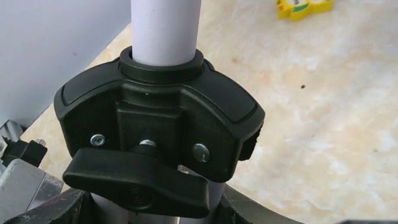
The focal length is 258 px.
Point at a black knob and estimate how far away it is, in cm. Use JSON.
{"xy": [139, 182], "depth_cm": 6.9}
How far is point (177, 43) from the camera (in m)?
0.07
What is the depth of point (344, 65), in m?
0.33
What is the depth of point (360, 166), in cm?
28.8
